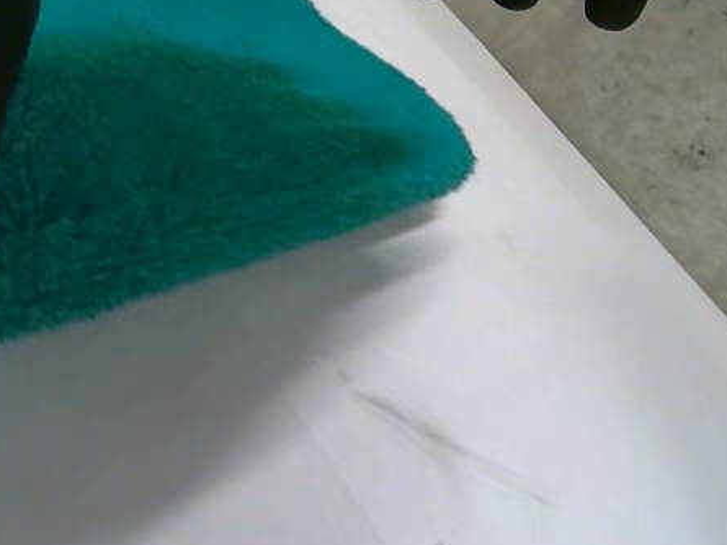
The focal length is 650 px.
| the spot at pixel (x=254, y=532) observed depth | 0.135 m |
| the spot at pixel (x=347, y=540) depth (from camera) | 0.149 m |
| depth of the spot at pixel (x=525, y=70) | 0.652 m |
